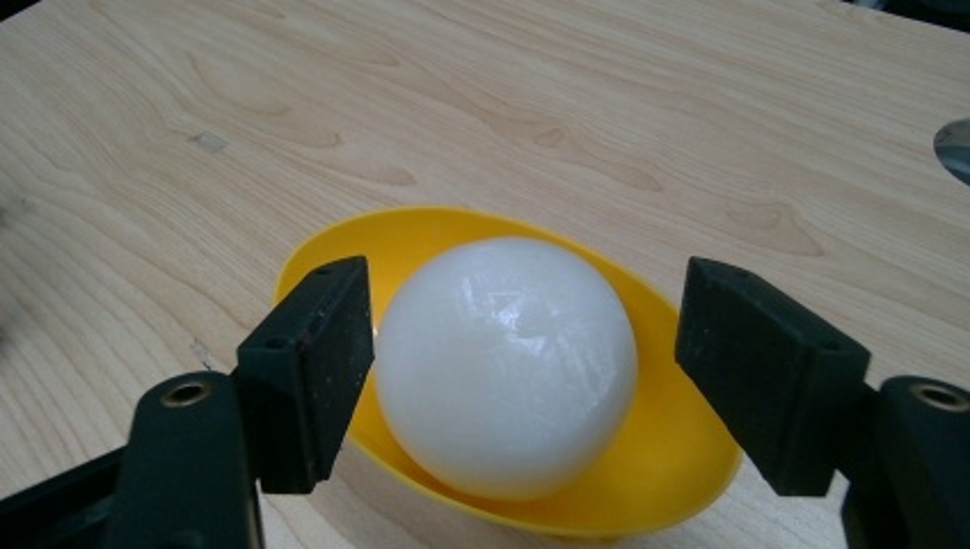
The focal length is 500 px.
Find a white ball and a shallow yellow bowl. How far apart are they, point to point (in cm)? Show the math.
White ball: pixel (506, 362), depth: about 11.3 cm
Shallow yellow bowl: pixel (664, 467), depth: about 11.9 cm
Offset across the image: about 4.7 cm
Depth offset = 11.9 - 11.3 = 0.6 cm
Straight-line distance = sqrt(offset across the image^2 + depth offset^2) = sqrt(4.7^2 + 0.6^2) = 4.7 cm
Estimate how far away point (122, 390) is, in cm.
19.0
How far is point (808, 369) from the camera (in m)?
0.068
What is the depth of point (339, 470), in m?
0.167
